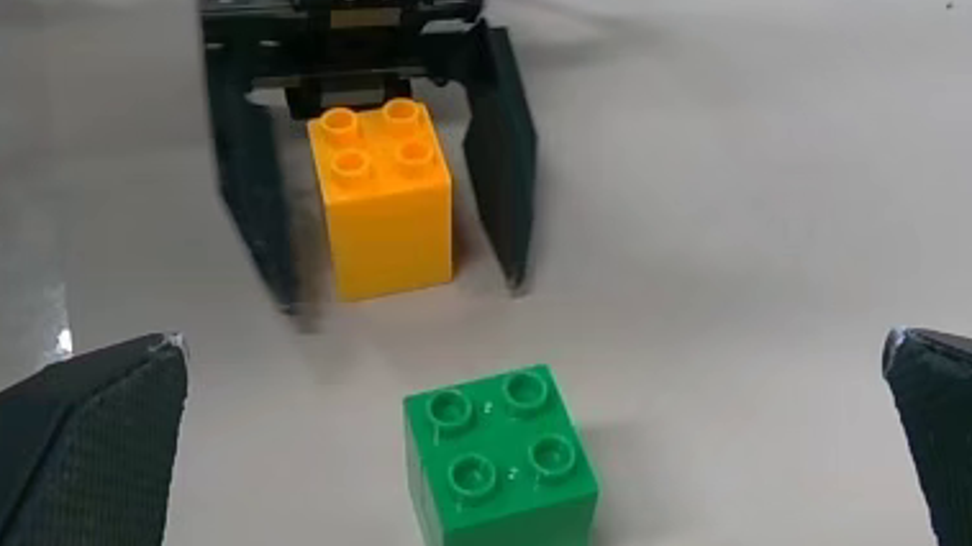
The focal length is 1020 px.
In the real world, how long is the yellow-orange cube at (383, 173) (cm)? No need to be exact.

5 cm

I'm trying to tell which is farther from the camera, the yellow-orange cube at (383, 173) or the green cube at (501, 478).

The yellow-orange cube

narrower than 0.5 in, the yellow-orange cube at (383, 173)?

Nope

